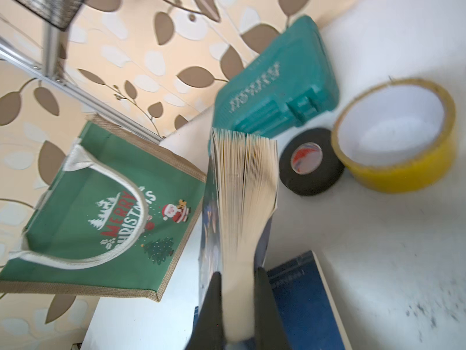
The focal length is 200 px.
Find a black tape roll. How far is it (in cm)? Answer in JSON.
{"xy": [308, 163], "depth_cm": 25.7}
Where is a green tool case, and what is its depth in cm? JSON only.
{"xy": [275, 87], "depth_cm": 31.1}
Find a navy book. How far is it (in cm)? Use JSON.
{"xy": [302, 297], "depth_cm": 17.7}
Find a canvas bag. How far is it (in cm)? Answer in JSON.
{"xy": [93, 218], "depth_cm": 31.6}
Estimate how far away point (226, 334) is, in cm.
6.3
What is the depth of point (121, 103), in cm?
74.2
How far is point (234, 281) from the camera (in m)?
0.08
